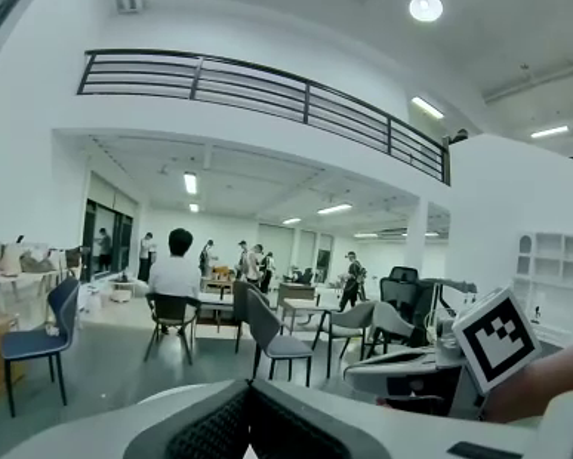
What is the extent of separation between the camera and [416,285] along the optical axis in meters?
2.484

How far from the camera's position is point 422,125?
189.11 inches

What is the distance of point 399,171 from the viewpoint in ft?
12.036

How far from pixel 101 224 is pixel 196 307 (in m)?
4.051

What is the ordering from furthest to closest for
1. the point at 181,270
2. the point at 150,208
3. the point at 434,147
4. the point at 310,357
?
the point at 150,208
the point at 434,147
the point at 181,270
the point at 310,357

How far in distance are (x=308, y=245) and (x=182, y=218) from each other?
347.0 centimetres

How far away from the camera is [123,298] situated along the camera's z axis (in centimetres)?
403.4

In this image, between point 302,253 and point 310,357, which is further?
point 302,253

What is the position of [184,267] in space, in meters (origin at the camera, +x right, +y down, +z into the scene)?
(-0.858, 0.305, 1.734)

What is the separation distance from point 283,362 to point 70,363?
6.843 ft

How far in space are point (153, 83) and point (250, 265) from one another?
12.797 ft

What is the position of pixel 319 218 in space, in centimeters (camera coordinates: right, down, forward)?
(82.8, -28.8, 578.2)

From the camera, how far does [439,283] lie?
9.054 ft

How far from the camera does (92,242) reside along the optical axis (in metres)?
3.653

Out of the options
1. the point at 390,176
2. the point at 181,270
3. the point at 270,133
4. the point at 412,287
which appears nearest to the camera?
the point at 181,270

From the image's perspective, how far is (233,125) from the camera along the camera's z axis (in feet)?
8.779

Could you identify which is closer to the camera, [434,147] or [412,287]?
[412,287]

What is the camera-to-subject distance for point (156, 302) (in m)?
1.646

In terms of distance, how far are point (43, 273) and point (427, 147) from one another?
241.29 inches

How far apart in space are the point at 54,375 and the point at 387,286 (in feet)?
11.275

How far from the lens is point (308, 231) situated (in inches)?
237.30

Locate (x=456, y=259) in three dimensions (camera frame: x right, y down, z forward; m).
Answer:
(3.173, 0.447, 3.741)

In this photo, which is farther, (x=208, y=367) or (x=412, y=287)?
(x=412, y=287)
